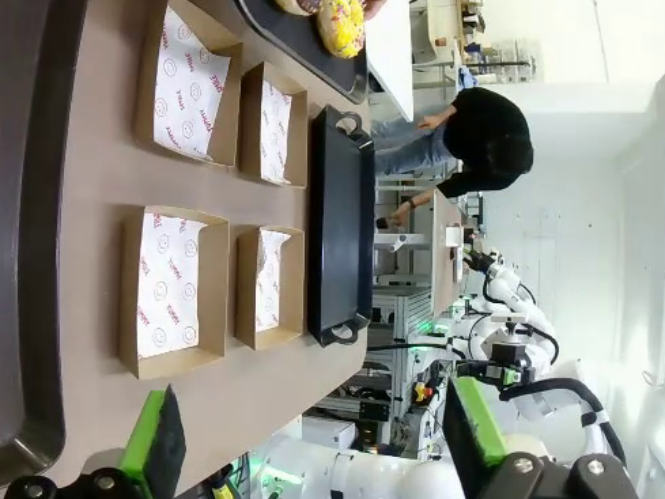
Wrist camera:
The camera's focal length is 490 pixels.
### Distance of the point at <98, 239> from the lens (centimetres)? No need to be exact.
37 cm

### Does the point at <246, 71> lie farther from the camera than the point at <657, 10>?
no

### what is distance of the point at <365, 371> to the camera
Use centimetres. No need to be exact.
235 cm

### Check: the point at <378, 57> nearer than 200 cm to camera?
yes

